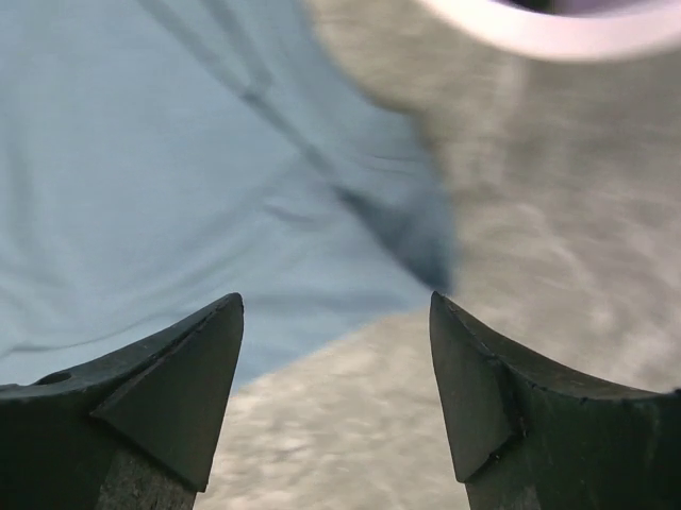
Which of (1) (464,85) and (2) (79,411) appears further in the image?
(1) (464,85)

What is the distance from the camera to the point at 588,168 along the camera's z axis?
20.9cm

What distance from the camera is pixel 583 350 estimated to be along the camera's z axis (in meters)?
0.236

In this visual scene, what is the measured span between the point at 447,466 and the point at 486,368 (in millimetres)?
218

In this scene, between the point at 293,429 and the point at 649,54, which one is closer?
the point at 649,54

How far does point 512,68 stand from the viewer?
0.201m

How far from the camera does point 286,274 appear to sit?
243 millimetres

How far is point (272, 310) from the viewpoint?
0.250 metres

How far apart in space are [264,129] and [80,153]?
110 millimetres

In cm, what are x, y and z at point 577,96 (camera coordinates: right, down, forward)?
(11.1, -7.6, 20.1)

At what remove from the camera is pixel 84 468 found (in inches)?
2.51

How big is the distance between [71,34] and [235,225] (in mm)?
131

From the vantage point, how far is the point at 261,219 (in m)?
0.236

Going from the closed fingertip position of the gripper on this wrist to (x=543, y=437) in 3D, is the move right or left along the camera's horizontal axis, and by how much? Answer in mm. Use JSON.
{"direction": "right", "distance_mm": 34}

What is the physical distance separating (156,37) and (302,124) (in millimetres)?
88

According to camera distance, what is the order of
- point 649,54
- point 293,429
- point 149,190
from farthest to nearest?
point 293,429 > point 149,190 > point 649,54

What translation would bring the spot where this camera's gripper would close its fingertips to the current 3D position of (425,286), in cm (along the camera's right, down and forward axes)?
(4.8, 0.0, 8.7)

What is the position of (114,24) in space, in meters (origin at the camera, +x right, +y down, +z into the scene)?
(-0.122, -0.119, 0.215)

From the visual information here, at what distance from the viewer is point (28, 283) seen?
10.33 inches

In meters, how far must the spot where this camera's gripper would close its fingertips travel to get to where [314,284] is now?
0.095

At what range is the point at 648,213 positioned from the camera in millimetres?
212

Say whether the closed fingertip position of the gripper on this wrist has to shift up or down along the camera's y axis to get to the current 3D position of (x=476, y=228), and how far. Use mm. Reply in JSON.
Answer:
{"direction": "up", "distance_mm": 31}

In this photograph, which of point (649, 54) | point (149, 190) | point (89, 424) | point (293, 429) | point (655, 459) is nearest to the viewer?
point (655, 459)

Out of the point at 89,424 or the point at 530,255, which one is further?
the point at 530,255

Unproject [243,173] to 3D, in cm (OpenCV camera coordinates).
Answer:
(-5.8, -4.3, 23.0)

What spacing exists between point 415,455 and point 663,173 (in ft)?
0.701

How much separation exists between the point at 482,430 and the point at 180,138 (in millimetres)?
210
